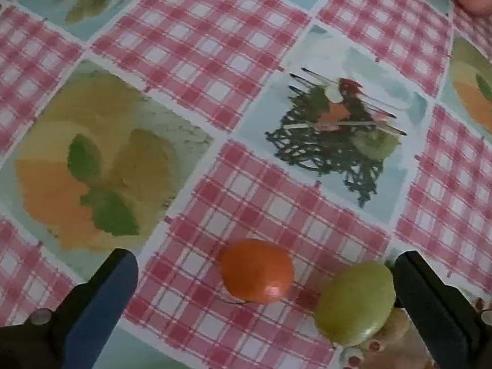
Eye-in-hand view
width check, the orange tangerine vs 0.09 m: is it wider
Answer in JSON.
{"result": false}
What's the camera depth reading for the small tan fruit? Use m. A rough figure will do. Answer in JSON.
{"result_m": 0.14}
